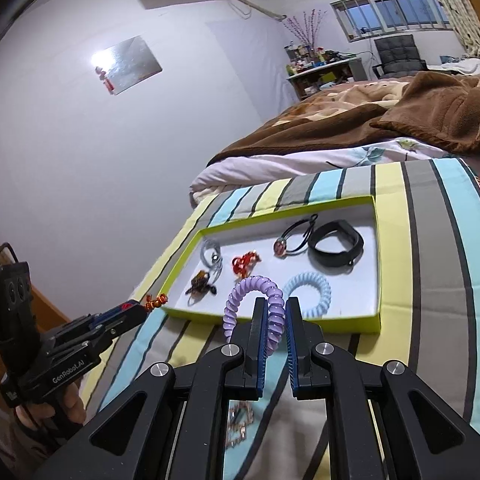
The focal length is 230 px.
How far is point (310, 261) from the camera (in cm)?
25.4
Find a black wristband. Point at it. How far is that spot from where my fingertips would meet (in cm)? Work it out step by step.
Where the fingertips would meet: at (276, 310), depth ≈ 12.9 cm
Black wristband: at (332, 260), depth ≈ 22.6 cm
Forward = object depth - fingertip depth = 22.6 - 12.9 = 9.7 cm
Right of the fingertips ≈ 5.8 cm
Down from the fingertips ≈ -2.4 cm
Straight-line distance = √(forward² + right² + down²) = √(9.7² + 5.8² + (-2.4)²) = 11.6 cm
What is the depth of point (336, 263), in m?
0.226
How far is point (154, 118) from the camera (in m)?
1.126
